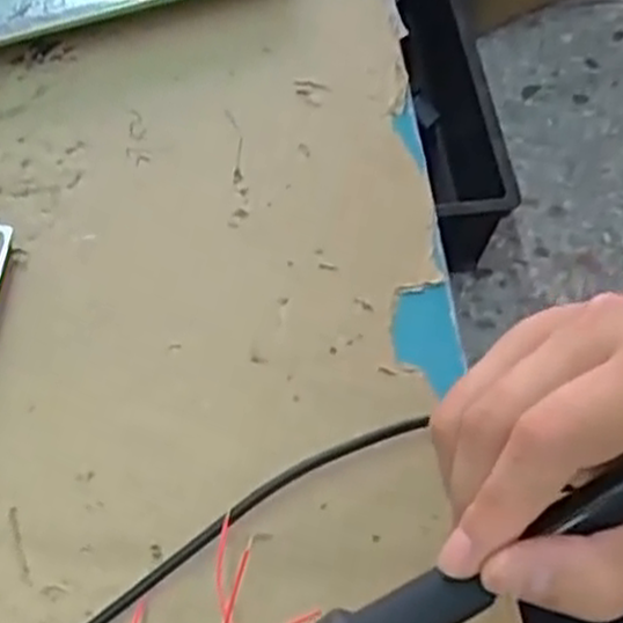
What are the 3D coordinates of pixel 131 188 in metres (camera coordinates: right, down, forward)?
(-0.089, -0.061, 0.429)

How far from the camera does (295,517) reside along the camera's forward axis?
0.360m

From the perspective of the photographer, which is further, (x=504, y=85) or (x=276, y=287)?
(x=504, y=85)

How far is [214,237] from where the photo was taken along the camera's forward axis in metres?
0.421

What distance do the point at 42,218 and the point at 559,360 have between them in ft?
0.877

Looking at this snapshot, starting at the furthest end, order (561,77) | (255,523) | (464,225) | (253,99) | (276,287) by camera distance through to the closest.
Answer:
(561,77) → (464,225) → (253,99) → (276,287) → (255,523)

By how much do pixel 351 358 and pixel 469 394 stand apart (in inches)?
5.48

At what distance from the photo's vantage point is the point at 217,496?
0.365m

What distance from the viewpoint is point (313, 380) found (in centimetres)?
38.9

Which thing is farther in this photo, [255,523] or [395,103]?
[395,103]

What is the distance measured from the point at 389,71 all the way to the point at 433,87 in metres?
0.795

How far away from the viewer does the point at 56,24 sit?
0.459 metres

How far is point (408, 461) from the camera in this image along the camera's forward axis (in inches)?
14.29

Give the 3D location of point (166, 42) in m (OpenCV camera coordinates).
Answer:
(-0.078, -0.144, 0.466)

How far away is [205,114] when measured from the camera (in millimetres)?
449

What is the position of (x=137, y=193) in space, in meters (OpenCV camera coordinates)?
(-0.086, -0.058, 0.427)

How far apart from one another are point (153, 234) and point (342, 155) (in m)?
0.102

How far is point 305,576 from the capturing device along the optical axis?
354 mm

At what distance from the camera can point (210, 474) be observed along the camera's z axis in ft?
1.210

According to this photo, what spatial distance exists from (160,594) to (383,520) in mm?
95

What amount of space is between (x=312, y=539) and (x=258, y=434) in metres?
0.050

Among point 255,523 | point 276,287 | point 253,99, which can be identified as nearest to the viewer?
point 255,523

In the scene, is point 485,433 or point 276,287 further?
point 276,287
